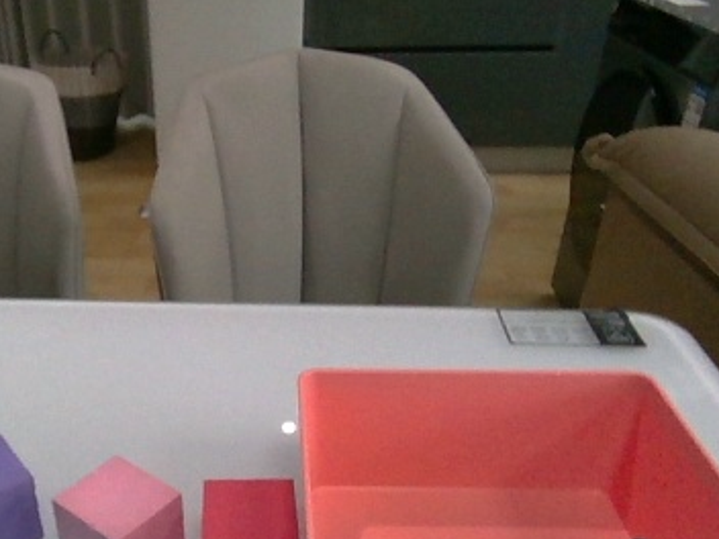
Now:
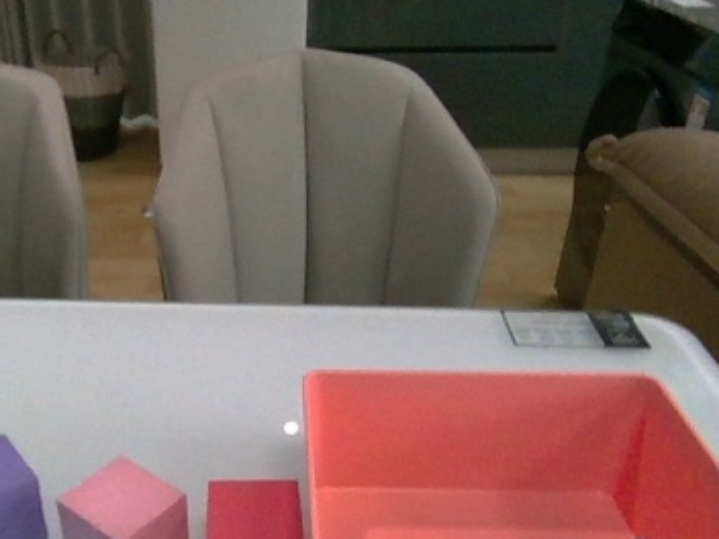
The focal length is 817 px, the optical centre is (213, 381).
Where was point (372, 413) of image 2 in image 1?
[368, 412]
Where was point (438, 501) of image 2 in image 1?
[434, 499]
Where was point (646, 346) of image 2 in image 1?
[641, 344]
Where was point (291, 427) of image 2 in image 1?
[288, 426]
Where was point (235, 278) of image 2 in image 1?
[232, 277]
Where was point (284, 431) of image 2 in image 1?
[282, 430]
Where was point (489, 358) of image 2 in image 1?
[484, 356]
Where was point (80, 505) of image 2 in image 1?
[76, 504]
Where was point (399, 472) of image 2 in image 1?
[395, 471]
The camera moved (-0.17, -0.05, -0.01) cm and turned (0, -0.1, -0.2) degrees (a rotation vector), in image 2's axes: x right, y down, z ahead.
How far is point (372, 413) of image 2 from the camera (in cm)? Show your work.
Same point in image 1: (368, 412)
Lens distortion: small
With the camera's turn undone = (368, 412) rotated by (0, 0.1, 0.2) degrees = (369, 413)
Parallax in x = 369 - 372 = -3 px, too small to triangulate
Depth by eye: about 59.5 cm
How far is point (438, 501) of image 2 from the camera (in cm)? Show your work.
Same point in image 1: (434, 499)
Lens distortion: small
With the camera's turn undone = (434, 499) rotated by (0, 0.1, 0.2) degrees = (435, 500)
Parallax in x = 435 - 438 = -3 px, too small to triangulate
Depth by eye: about 61.7 cm
